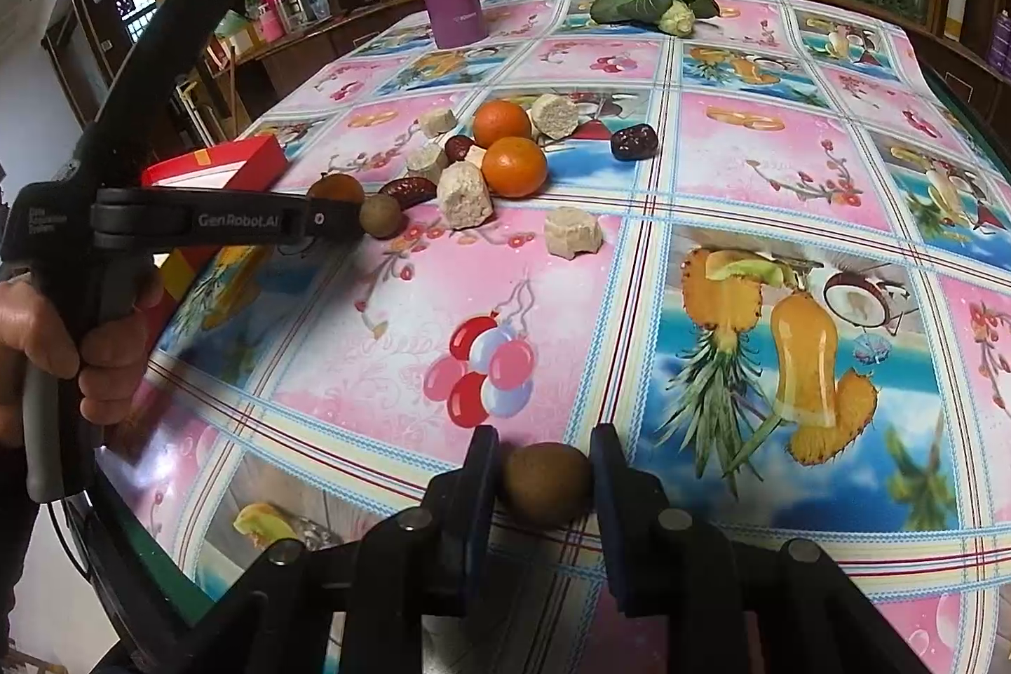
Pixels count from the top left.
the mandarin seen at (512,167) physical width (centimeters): 3.1
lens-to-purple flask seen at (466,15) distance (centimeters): 38.5
